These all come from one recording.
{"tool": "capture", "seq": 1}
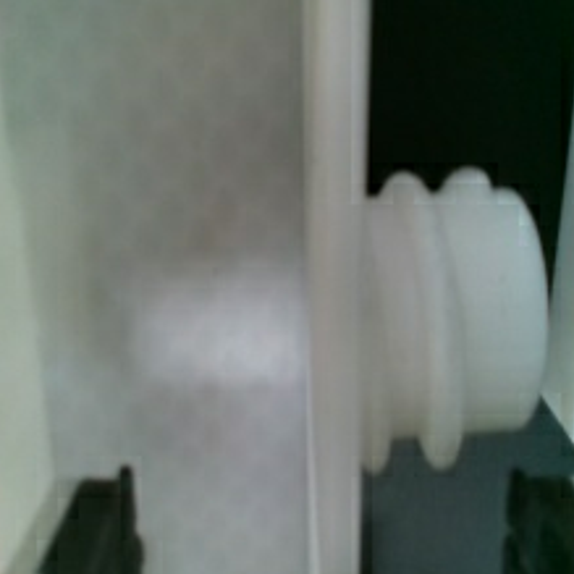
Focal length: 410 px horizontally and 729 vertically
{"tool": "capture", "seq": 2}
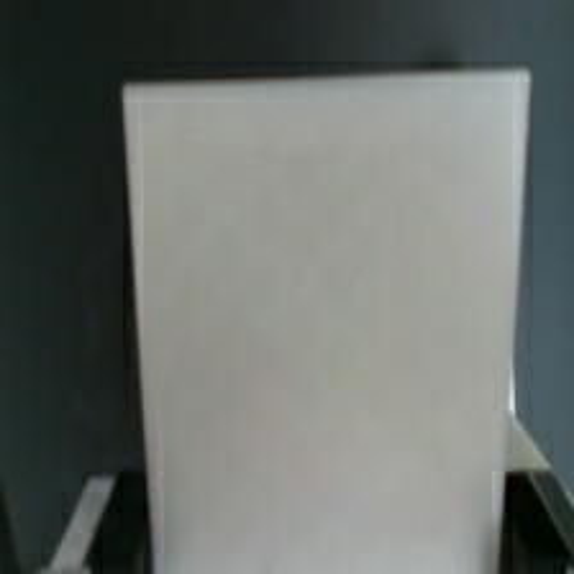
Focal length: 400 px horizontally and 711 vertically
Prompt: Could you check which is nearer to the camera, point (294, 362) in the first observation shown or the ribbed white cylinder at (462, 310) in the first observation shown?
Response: ribbed white cylinder at (462, 310) in the first observation shown

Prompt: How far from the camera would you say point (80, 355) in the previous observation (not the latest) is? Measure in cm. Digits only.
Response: 9.0

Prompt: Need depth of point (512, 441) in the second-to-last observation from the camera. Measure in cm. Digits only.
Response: 10.0

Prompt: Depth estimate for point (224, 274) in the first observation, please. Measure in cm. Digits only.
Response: 8.7

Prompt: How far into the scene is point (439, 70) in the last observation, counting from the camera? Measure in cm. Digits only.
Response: 24.7

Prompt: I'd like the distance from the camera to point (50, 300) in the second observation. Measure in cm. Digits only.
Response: 26.1

